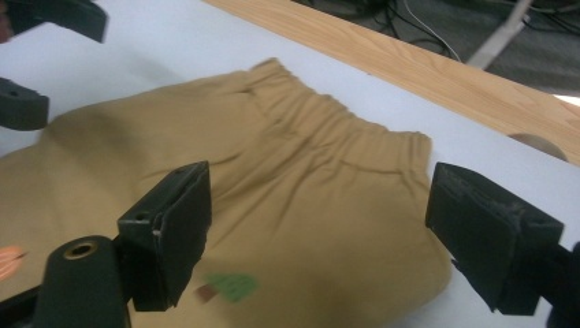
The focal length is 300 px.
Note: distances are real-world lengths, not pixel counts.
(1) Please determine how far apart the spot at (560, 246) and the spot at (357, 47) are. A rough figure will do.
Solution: approx. 33 centimetres
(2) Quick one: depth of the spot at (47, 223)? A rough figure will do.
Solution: approx. 21 centimetres
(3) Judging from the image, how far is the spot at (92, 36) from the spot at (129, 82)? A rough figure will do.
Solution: approx. 10 centimetres
